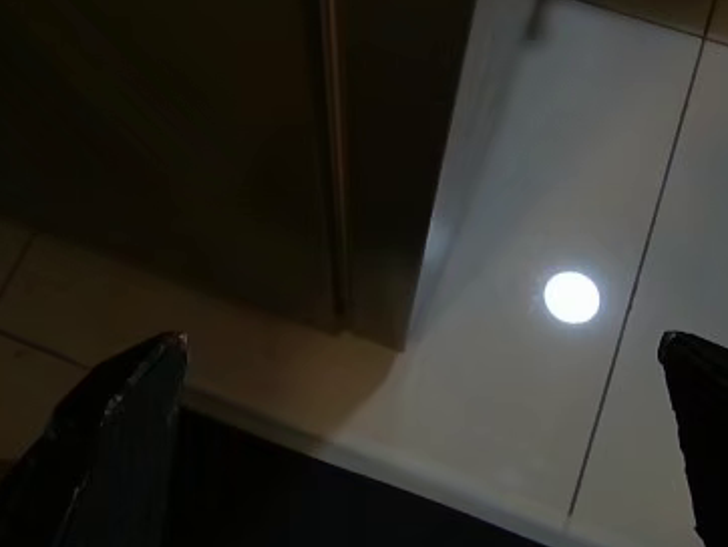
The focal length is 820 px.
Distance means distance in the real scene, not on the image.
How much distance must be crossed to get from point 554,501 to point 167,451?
0.741 m

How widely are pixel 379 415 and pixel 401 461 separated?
0.049 m

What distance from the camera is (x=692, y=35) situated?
90.8 centimetres

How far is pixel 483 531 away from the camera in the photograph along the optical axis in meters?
0.792

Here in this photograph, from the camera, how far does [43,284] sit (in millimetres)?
923

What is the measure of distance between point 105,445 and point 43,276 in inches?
35.55

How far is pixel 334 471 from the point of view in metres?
0.811

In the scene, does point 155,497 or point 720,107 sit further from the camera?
point 720,107

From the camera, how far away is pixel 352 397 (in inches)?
31.80

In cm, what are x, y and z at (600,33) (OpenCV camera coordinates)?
(26.2, -26.7, 90.0)

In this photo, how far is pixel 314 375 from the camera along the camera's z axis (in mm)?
819

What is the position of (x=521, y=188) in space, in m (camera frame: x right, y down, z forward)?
(0.166, -0.090, 0.855)

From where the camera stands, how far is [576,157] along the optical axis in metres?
0.865

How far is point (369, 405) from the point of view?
80.4 centimetres

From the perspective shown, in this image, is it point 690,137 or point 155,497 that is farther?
point 690,137

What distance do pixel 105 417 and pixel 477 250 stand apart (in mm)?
767

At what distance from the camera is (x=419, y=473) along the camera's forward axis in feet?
2.594

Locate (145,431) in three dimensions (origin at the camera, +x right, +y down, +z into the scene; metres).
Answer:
(-0.026, 0.019, 0.098)

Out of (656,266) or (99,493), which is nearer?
(99,493)

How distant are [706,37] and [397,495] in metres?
0.605

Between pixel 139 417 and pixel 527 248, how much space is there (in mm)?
769
